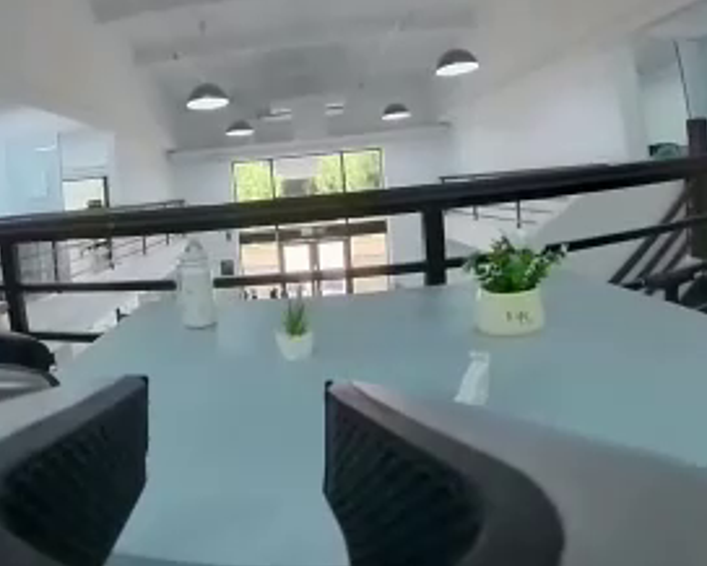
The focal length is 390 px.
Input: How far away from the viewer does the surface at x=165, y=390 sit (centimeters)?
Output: 57.5 cm, roughly.
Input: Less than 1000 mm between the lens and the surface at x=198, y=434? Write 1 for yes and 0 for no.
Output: 1
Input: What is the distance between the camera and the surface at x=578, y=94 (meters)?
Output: Approximately 3.691 m.
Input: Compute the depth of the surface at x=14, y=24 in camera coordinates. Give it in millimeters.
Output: Around 2179 mm.
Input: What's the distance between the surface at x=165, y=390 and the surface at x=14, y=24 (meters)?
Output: That's roughly 4.024 m.
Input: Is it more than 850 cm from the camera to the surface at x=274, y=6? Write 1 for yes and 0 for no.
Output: 0
